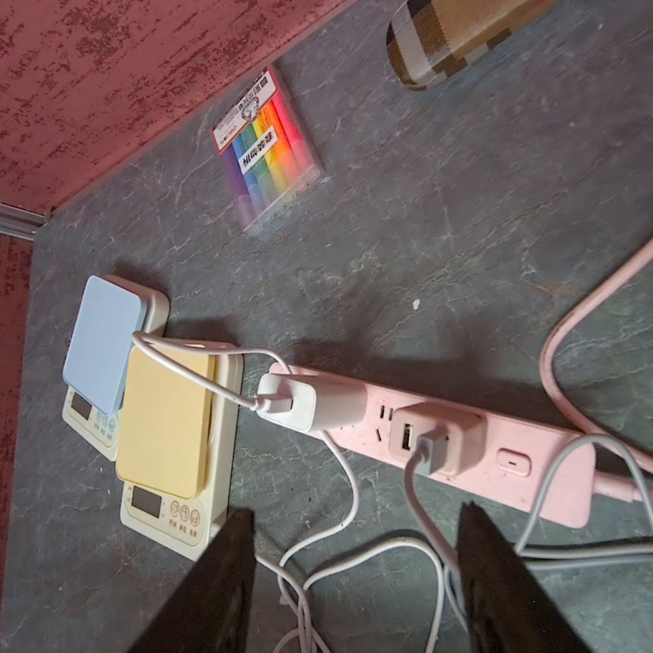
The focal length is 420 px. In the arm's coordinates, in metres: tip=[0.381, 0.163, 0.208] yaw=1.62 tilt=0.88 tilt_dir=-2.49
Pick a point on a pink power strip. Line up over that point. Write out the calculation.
Pink power strip: at (524, 445)
Where the gripper would land: (352, 535)
Offset right in the picture ≈ 0.001 m
Offset up in the picture ≈ 0.006 m
Picture right, in the arm's axes = (cos(yaw), sin(yaw)) = (cos(1.62), sin(1.62)) = (-0.049, 0.999)
Picture up, in the arm's axes = (-sin(yaw), cos(yaw)) = (-0.999, -0.049)
Move = offset right × picture right + offset up × picture up = 0.001 × (-0.049, 0.999) + 0.006 × (-0.999, -0.049) = (-0.006, 0.001) m
New position = tip + move = (0.381, 0.163) + (-0.006, 0.001) = (0.375, 0.164) m
Length of the move = √((-0.006)² + 0.001²) = 0.006 m
Lined up before the move (within 0.02 m)? 0.006 < 0.02, so yes
